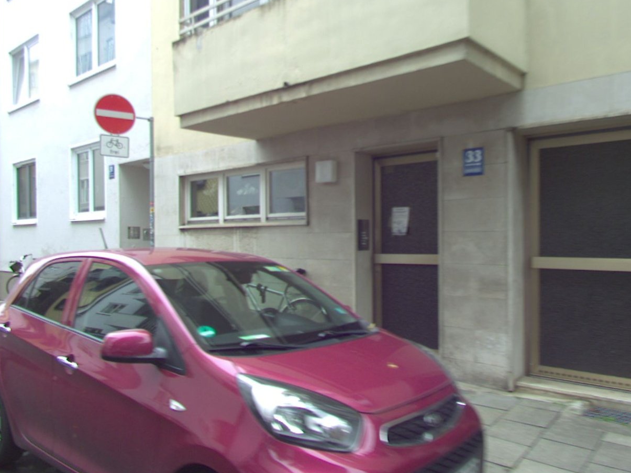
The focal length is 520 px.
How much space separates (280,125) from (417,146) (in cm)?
156

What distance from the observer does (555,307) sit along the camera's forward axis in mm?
4636

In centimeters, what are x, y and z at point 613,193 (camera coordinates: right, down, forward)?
(248, -35, 430)

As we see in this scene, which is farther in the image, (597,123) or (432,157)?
(432,157)

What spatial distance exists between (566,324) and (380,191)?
231 cm

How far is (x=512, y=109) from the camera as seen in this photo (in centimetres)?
461

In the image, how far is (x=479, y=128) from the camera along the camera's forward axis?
479 centimetres

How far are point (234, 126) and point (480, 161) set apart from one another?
275 centimetres

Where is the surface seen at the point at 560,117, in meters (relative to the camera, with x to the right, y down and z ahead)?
(2.05, -0.97, 4.34)

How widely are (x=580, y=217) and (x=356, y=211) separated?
2.24m

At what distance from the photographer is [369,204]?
592 centimetres

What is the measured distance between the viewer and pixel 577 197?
451 centimetres

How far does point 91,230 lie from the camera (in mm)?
10239

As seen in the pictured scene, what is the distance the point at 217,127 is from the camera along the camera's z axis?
594cm

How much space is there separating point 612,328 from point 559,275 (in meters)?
0.60

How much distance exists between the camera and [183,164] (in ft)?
25.6

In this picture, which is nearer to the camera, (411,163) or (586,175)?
(586,175)

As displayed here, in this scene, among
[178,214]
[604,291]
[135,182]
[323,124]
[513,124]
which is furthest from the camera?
[135,182]

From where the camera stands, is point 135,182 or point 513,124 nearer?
point 513,124

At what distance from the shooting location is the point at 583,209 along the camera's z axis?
174 inches

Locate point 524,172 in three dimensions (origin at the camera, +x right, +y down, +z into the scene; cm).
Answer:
(192, -57, 478)

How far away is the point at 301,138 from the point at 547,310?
10.8 feet

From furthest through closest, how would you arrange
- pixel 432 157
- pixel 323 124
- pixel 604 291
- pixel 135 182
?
pixel 135 182, pixel 323 124, pixel 432 157, pixel 604 291
